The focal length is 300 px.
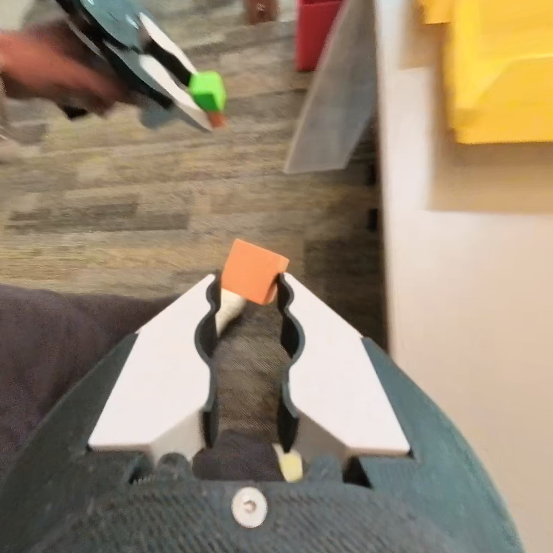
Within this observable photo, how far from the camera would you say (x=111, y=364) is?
7.7cm

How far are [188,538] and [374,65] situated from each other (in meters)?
1.040

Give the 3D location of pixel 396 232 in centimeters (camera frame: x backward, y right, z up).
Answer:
(-34.9, 13.1, 4.6)

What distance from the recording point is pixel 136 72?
0.854 ft

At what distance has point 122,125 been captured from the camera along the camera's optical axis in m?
1.602

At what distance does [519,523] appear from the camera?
23.3 centimetres

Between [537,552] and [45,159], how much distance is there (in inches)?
85.78

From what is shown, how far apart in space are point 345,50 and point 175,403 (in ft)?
3.037

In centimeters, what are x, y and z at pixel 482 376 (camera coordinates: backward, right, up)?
(-27.9, 18.5, -9.3)

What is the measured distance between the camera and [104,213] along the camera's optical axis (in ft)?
4.504

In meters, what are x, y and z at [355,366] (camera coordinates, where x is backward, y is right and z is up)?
(-0.083, 0.021, -0.025)

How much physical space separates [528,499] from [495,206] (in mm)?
273

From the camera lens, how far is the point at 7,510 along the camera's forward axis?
0.148 feet

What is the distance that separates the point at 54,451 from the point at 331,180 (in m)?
1.308

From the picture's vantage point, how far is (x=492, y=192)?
1.161ft

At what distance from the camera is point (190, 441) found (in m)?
0.065

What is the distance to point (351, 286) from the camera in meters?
1.074

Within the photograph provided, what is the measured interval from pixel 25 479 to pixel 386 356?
8.9cm
